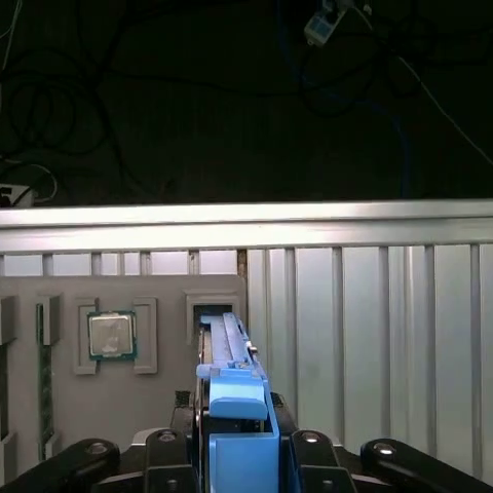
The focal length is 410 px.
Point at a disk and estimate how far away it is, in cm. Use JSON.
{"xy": [237, 412], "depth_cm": 12.1}
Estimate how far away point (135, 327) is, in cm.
31.4
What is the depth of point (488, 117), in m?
1.177
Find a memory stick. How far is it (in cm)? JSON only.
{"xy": [44, 381], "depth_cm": 31.2}
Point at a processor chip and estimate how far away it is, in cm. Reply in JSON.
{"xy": [112, 335], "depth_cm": 31.2}
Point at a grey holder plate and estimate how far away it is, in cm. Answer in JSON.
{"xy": [24, 412], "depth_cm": 32.1}
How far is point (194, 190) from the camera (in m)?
1.156
